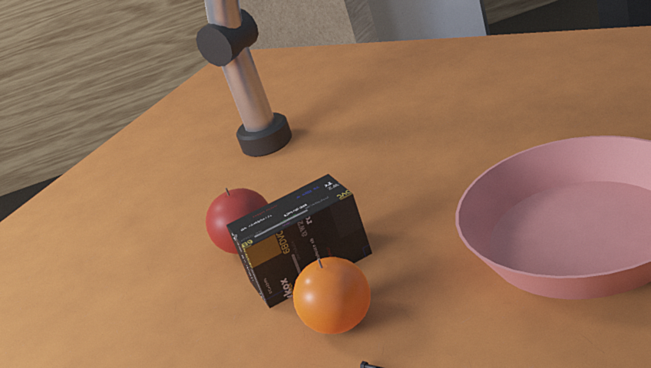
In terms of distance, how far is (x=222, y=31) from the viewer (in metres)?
1.07

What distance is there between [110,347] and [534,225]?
474mm

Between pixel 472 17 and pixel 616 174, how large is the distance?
1.92m

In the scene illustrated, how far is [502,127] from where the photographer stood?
103.3 cm

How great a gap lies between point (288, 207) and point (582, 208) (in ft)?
1.01

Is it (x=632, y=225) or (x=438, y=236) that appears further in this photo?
(x=438, y=236)

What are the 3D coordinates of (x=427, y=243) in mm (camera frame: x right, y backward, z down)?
(110, -866, 65)

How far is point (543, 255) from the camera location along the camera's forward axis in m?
0.79

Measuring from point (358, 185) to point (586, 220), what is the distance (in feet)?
0.99

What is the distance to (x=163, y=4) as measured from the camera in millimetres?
3131

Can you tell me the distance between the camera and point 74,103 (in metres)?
3.25

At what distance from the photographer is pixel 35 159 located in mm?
3323

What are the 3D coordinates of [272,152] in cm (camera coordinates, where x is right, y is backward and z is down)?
(-7.8, -116.2, -4.5)

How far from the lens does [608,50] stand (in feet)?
3.71

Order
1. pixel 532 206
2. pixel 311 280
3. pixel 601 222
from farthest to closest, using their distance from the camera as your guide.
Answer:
pixel 532 206, pixel 601 222, pixel 311 280

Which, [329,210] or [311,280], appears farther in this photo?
[329,210]

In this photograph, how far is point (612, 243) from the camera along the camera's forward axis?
771 millimetres

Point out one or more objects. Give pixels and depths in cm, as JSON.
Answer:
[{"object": "box", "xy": [298, 236], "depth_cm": 83.0}]
